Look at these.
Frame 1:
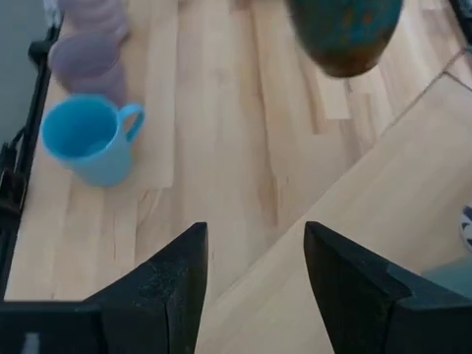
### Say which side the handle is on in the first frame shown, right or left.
Left

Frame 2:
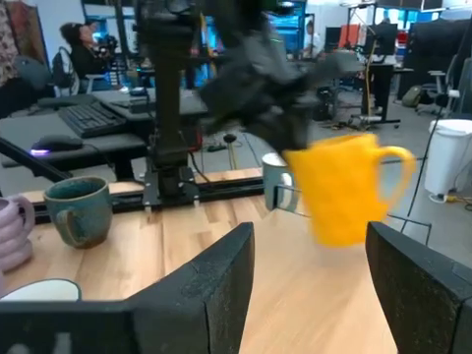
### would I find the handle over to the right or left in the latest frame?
Left

